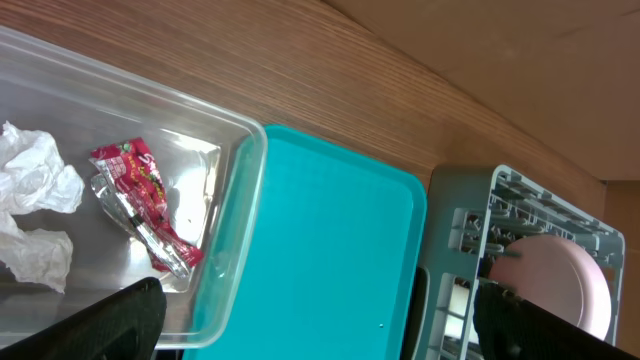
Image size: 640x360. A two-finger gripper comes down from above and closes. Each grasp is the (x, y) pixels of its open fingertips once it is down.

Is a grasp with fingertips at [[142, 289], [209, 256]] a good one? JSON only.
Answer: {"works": false, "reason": "slips"}

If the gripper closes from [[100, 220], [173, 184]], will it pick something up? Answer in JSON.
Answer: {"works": true}

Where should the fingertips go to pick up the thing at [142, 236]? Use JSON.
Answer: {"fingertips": [[100, 226], [178, 197]]}

